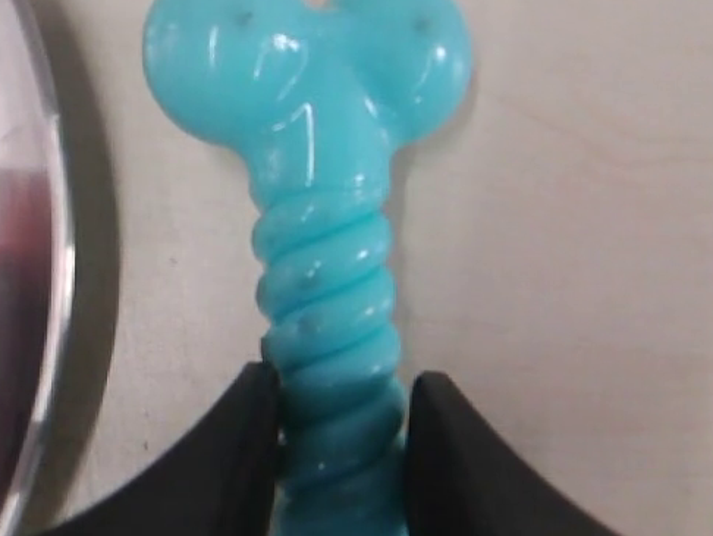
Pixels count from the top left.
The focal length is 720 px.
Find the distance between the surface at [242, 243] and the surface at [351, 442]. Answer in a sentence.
The straight-line distance between the surface at [242, 243] and the surface at [351, 442] is 49 mm.
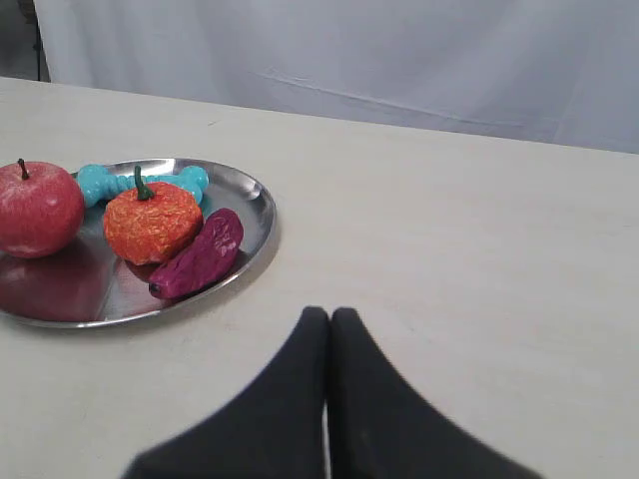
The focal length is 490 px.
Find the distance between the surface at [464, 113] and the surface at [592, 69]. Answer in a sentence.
The straight-line distance between the surface at [464, 113] and the surface at [592, 69] is 234 mm.
